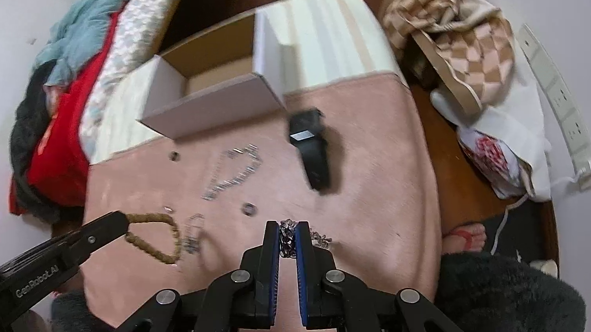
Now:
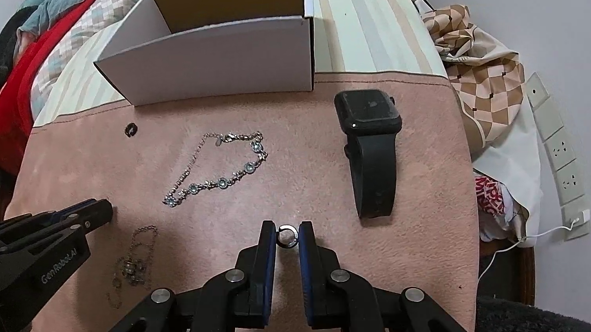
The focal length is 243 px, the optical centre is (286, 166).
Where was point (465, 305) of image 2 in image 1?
[405, 249]
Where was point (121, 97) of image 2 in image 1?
[162, 135]
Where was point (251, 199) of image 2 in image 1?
[253, 187]
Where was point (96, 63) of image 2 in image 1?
[140, 120]
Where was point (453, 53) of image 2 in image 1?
[439, 22]
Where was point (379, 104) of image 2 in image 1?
[308, 121]
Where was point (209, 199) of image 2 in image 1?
[231, 192]
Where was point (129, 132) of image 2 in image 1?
[173, 158]
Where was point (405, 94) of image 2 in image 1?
[349, 96]
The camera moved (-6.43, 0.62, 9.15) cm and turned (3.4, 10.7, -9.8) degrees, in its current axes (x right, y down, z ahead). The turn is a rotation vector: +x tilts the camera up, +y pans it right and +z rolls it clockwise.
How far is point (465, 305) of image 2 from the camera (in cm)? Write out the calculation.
In image 1: (405, 249)
Lens distortion: too large to triangulate
Depth ≈ 10.8 cm
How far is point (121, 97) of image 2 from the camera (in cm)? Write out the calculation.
In image 1: (162, 135)
Lens distortion: too large to triangulate
Depth ≈ 21.3 cm
